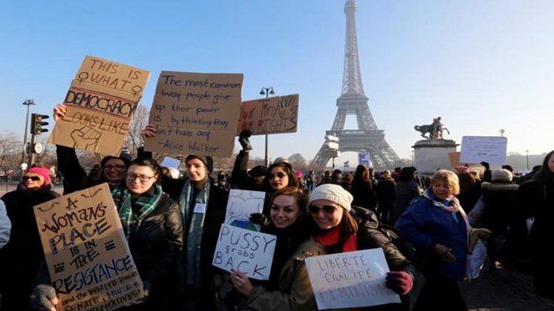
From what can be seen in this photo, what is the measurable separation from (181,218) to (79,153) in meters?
50.5

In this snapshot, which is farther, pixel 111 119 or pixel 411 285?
pixel 111 119

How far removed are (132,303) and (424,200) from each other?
282 centimetres

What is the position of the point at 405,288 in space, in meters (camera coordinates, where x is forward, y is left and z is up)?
(2.18, -0.79, -0.82)

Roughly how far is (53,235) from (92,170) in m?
2.18

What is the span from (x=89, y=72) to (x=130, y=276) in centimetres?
255

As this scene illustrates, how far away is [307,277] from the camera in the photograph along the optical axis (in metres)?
2.29

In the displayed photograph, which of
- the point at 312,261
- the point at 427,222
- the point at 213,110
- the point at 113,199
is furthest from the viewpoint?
the point at 213,110

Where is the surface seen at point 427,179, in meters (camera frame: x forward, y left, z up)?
(10.39, -4.39, -0.69)

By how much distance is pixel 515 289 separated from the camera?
17.4ft

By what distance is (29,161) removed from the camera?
15.0 meters

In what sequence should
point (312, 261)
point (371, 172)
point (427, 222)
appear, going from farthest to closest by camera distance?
1. point (371, 172)
2. point (427, 222)
3. point (312, 261)

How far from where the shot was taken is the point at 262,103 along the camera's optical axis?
469 centimetres

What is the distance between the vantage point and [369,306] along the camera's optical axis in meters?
2.32

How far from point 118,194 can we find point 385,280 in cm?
216

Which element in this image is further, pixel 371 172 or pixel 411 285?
pixel 371 172

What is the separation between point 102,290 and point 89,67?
2608 mm

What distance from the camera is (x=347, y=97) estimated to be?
79.4 metres

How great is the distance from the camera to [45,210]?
2.67 metres

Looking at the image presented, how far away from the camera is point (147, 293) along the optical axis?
2670mm

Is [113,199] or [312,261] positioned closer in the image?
[312,261]

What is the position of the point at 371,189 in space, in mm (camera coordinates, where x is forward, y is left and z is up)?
(7891, -2098, -761)

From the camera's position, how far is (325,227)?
2479 mm
